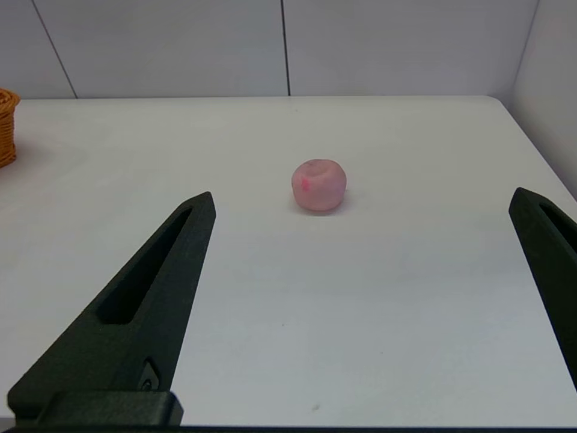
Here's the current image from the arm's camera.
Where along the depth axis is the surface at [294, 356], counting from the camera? 29.7 centimeters
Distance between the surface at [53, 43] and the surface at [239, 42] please 31.9 centimeters
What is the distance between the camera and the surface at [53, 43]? 69.4 centimeters
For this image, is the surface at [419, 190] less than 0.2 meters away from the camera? nope
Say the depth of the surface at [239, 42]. 65.0 centimeters
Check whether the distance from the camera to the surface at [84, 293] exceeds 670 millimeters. nope
